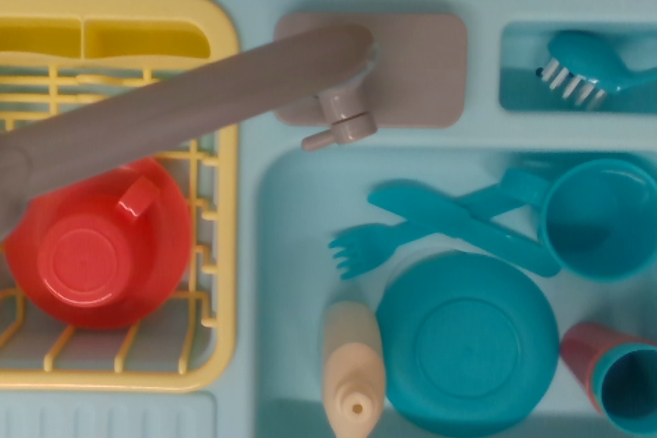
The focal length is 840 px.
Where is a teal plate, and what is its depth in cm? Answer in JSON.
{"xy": [464, 343], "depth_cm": 44.2}
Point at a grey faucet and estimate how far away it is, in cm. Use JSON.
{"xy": [120, 123], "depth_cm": 20.9}
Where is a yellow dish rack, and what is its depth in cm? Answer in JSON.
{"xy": [86, 13], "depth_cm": 38.6}
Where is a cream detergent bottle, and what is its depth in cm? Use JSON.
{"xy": [351, 372], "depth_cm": 36.9}
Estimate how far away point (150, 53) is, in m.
0.41
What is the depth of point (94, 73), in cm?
41.9
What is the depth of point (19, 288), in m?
0.46
